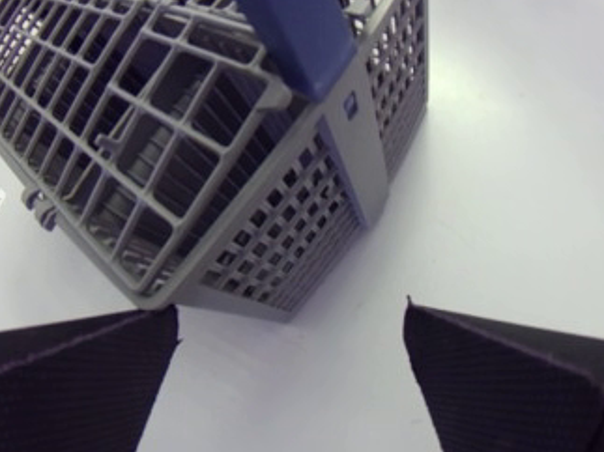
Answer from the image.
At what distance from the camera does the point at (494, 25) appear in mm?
223 mm
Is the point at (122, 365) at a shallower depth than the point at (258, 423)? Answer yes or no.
yes
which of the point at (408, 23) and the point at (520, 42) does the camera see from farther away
the point at (520, 42)
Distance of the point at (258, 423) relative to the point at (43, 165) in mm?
155 mm
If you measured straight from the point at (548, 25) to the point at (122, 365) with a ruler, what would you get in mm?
282 mm
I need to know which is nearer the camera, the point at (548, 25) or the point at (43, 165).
the point at (43, 165)
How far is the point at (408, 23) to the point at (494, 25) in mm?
132 mm
